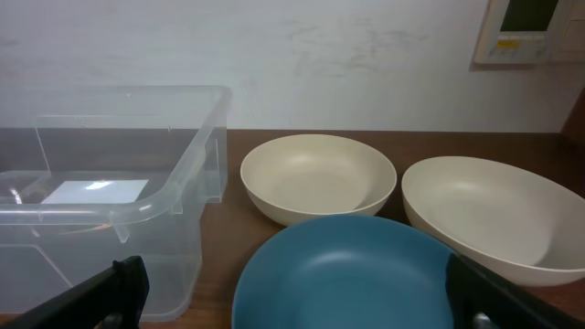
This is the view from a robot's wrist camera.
### In the direction the gripper is pointing, how far off is the white bowl located at (315, 175), in cm? Number only.
34.4

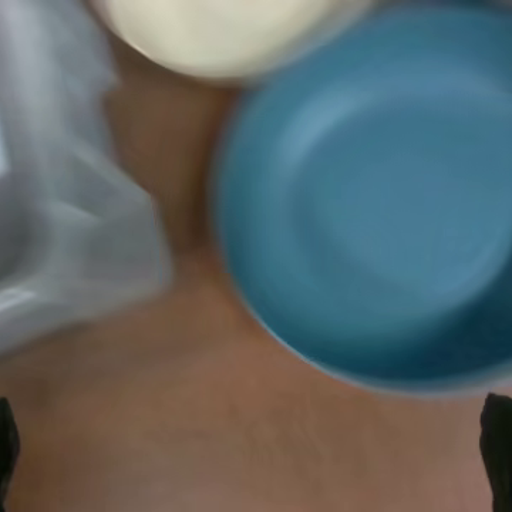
### In the direction the gripper is pointing, how far off is the bowl located at (433, 182), in cm? Number only.
19.0

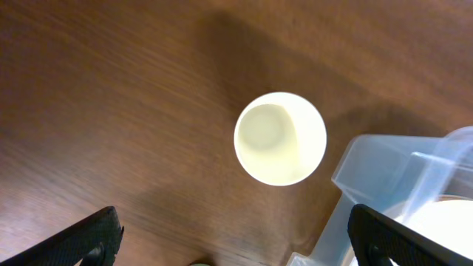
### In the direction the gripper is pointing, how far off is the cup located at (279, 137), in cm? Number only.
17.9

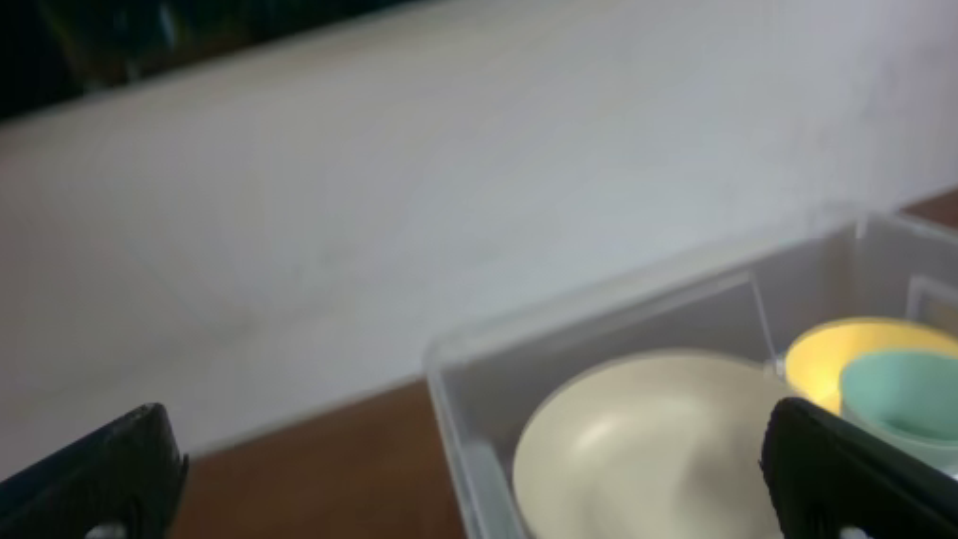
### In the direction the gripper is pointing, how far off is the teal cup located at (926, 401), in cm? Number only.
18.5

